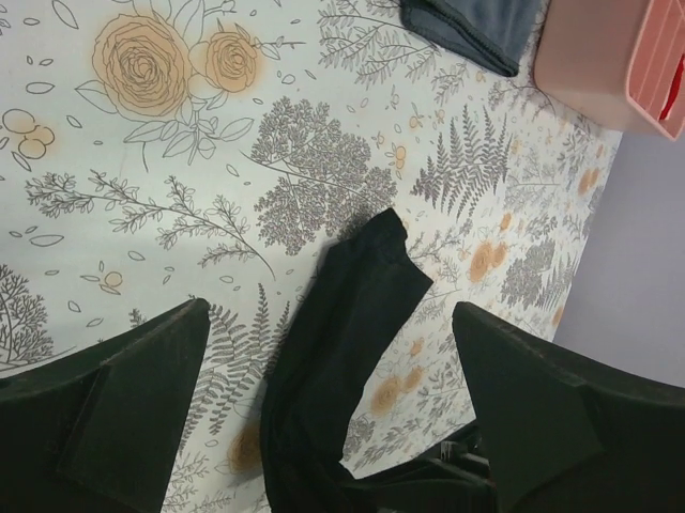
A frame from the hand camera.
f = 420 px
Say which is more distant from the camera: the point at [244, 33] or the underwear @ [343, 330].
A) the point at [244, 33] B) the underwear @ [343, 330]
B) the underwear @ [343, 330]

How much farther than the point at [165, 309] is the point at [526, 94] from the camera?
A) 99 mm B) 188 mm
B) 188 mm

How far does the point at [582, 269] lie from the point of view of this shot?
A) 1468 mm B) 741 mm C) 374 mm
B) 741 mm

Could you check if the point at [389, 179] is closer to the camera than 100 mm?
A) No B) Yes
A) No

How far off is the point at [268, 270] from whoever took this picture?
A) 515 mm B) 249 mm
B) 249 mm

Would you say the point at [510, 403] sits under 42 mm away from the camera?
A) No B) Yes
A) No

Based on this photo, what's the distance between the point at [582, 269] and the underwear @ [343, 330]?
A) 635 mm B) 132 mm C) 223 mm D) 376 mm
A) 635 mm

